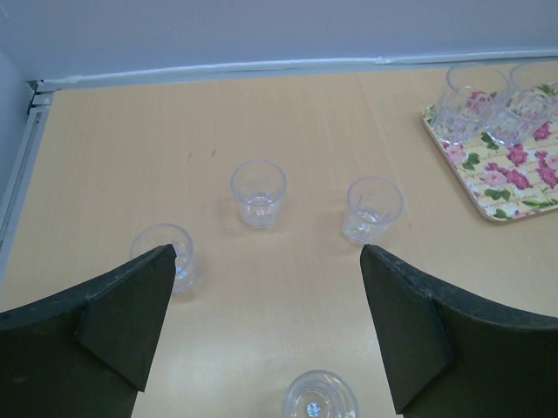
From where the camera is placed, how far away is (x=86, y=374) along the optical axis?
83mm

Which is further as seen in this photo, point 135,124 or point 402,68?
point 402,68

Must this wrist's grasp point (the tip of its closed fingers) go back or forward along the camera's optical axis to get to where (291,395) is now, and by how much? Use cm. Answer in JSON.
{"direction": "forward", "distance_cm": 19.0}

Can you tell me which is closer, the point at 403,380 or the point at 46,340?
the point at 46,340

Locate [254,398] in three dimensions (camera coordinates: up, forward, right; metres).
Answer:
(-0.187, 0.343, -0.028)

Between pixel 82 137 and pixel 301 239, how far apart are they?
36.1 centimetres

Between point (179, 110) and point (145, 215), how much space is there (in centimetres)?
19.2

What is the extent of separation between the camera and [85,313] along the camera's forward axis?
0.083m

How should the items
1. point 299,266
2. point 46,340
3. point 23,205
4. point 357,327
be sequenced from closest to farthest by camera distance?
point 46,340 → point 357,327 → point 299,266 → point 23,205

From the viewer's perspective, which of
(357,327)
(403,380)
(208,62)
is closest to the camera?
(403,380)

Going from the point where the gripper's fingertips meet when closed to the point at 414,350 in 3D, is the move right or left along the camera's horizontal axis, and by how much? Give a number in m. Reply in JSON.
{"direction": "right", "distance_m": 0.042}

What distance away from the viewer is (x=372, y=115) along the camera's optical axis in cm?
54.4

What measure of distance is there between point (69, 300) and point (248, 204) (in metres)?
0.329

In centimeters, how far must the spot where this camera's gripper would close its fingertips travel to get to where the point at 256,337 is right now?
25.4

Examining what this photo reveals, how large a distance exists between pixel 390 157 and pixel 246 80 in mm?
272

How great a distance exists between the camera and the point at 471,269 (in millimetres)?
419

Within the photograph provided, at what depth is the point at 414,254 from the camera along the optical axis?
42.7 centimetres

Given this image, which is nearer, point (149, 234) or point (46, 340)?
point (46, 340)

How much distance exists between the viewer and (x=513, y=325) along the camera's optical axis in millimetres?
60

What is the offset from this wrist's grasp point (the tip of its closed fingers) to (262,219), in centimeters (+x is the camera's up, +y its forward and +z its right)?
(1.0, 28.0, -1.8)

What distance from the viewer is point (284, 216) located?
0.448 metres

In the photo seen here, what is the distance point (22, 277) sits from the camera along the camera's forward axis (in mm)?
397

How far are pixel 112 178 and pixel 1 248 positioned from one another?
0.526 ft

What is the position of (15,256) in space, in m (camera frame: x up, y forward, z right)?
(-0.052, 0.410, -0.324)

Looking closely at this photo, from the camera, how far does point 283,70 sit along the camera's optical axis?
600 mm

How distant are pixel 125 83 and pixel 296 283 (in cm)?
45.0

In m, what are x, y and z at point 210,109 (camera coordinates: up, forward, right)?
(0.166, 0.540, -0.112)
